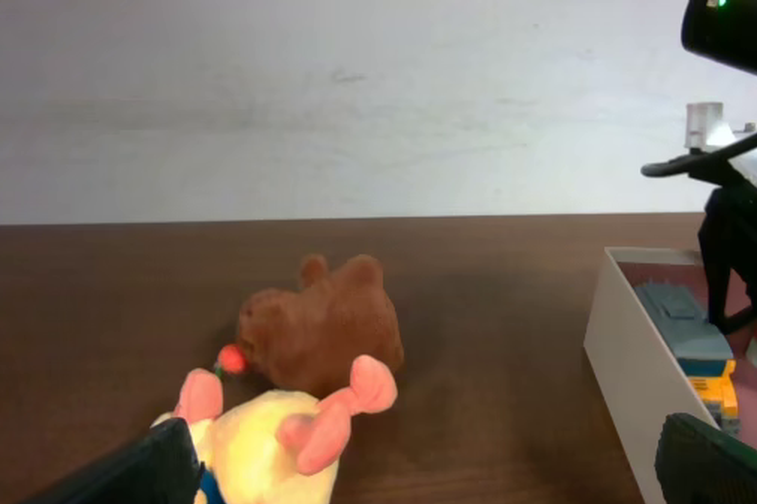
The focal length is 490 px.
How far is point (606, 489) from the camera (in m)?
0.28
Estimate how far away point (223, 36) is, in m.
0.51
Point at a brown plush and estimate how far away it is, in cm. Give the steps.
Position in the image: (313, 328)
Edge pixels: (242, 354), (390, 299)
Span in pixels = sqrt((390 - 242)^2 + (354 - 299)^2) = 158 px
True span ≈ 11.2 cm
Distance from the camera = focal length * true span / span in pixels = 490 * 11.2 / 158 = 34.7 cm
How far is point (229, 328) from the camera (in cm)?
41.5
